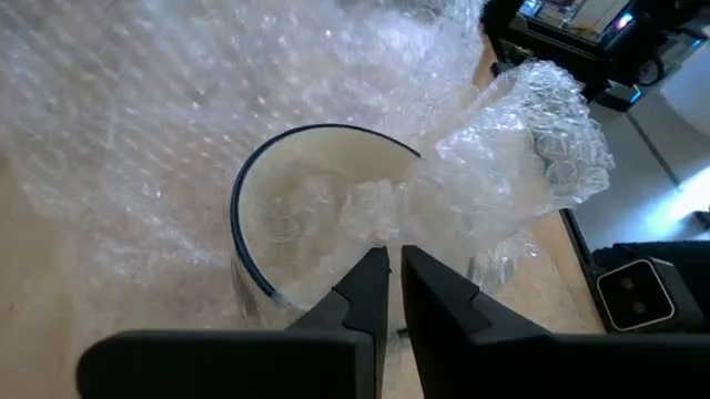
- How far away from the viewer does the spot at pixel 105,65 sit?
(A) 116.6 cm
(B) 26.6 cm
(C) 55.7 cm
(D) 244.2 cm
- B
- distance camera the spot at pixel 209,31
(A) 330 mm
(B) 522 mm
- A
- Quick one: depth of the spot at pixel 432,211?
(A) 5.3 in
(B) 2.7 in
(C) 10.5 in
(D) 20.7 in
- A
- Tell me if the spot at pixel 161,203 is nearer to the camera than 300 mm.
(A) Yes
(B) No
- A
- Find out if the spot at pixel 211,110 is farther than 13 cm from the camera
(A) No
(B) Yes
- B
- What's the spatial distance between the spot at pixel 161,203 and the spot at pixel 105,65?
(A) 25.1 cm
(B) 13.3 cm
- B
